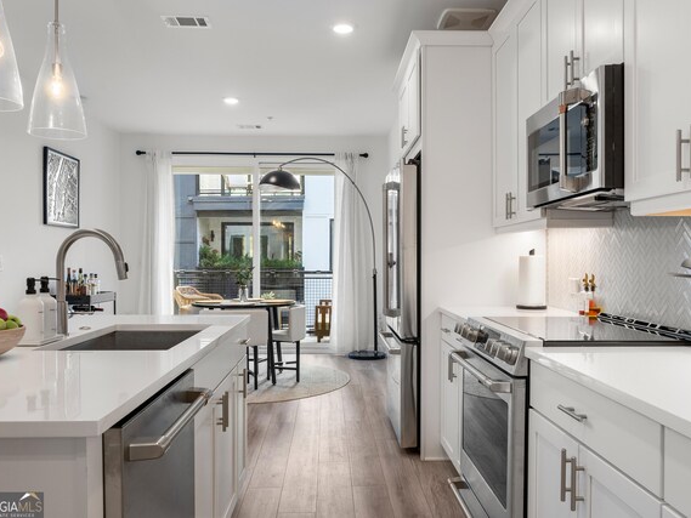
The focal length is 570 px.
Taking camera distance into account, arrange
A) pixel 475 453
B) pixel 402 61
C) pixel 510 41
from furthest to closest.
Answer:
pixel 402 61
pixel 510 41
pixel 475 453

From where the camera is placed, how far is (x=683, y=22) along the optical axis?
60.4 inches

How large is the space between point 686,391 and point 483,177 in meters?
2.14

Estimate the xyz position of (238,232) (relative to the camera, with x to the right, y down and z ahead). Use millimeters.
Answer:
(-1321, -331, 7108)

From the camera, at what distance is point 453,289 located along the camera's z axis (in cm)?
326

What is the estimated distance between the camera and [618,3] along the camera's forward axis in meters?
1.87

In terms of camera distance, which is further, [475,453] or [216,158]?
[216,158]

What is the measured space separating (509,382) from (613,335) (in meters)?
0.44

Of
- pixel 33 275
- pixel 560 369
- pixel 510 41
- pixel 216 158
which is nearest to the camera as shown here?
pixel 560 369

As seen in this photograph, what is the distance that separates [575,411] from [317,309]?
5.54 meters

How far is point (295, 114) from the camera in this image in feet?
19.3

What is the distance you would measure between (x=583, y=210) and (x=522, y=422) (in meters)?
1.08

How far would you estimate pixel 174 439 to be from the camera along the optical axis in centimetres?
139

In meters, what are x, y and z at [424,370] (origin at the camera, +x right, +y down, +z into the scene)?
(0.45, 0.64, 3.26)

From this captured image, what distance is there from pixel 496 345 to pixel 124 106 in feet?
15.6

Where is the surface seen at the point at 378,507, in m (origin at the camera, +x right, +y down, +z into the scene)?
(0.15, 1.17, 2.68)

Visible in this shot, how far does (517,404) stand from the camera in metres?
1.95

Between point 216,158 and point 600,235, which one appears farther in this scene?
point 216,158

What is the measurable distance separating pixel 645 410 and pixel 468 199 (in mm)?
2192

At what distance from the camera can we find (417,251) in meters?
3.31

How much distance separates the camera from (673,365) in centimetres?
155

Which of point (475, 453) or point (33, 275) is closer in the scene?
point (475, 453)

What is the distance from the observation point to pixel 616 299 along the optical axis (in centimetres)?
257
